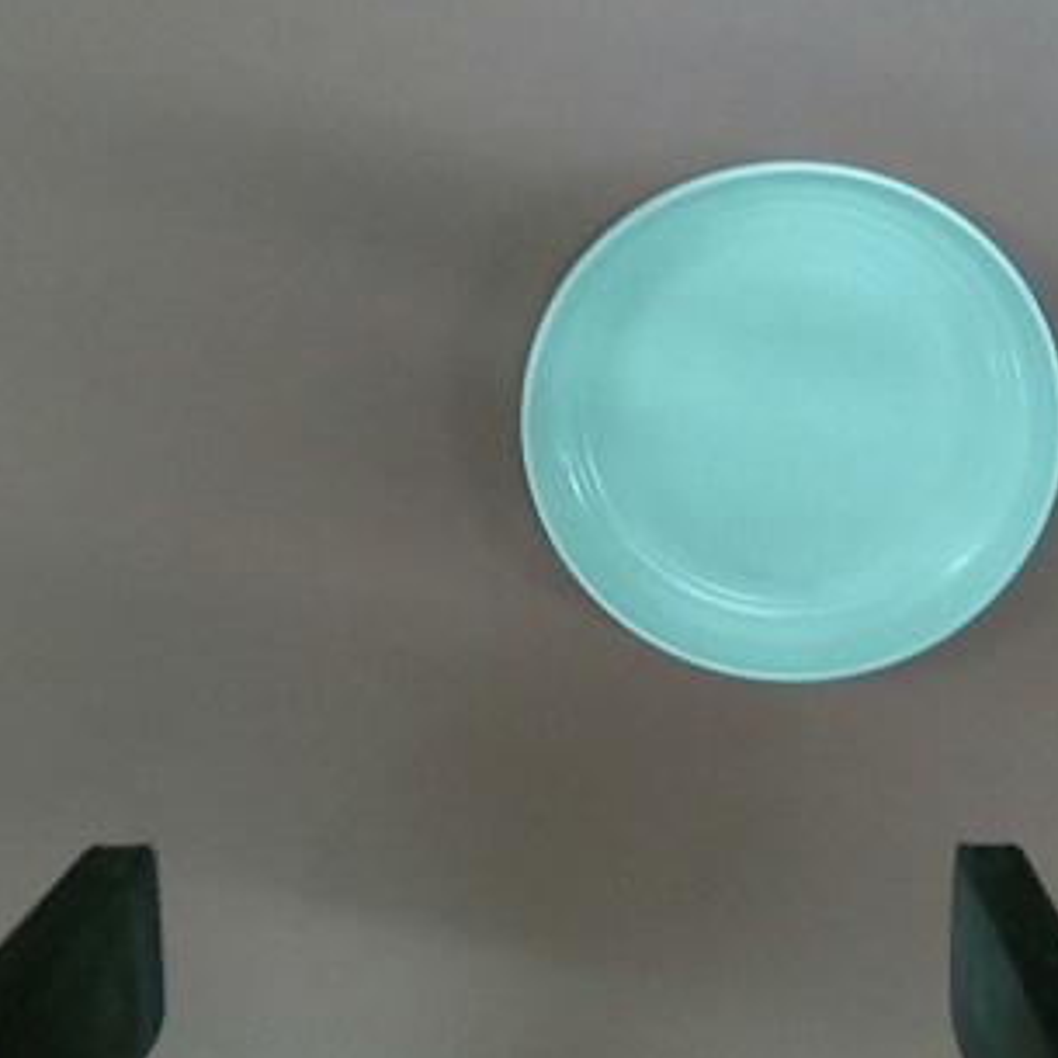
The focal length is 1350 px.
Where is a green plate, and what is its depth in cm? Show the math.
Position in the image: (792, 417)
Edges: (794, 164), (794, 678)
Size in the image = 678 − 164 = 514 px
Real size ≈ 19.6 cm
Depth = focal length × real size ÷ size in the image = 1350 × 19.6 ÷ 514 = 51.5 cm
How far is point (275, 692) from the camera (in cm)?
56.1
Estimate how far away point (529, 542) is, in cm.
53.6
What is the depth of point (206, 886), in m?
0.588
